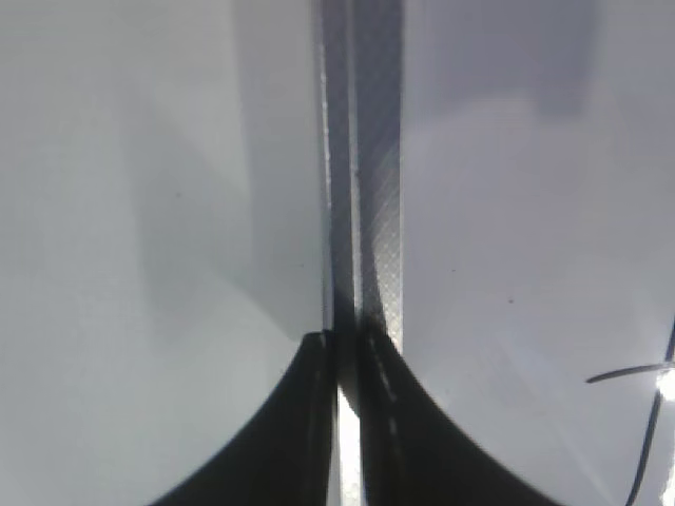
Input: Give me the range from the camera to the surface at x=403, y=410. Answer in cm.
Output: 8.4 cm
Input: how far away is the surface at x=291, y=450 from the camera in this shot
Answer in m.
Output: 0.073 m
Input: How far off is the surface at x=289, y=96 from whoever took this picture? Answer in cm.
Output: 13.0 cm
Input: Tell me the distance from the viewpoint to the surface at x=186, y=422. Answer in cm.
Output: 15.8 cm
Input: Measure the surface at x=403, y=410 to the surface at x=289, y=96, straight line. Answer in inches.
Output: 3.2 in
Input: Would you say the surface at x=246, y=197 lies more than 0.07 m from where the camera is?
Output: yep
